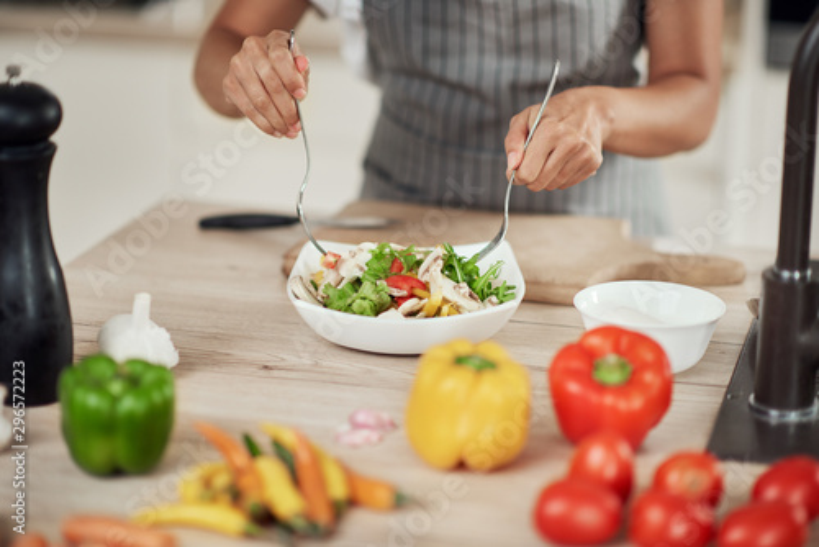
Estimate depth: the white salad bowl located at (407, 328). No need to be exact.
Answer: 137 cm, roughly.
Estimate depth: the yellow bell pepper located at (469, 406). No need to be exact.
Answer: 118 cm, roughly.
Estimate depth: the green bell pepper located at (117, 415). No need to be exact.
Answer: 117 cm, roughly.
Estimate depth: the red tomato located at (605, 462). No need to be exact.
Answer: 113 cm, roughly.
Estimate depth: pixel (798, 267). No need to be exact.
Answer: 125 cm, roughly.
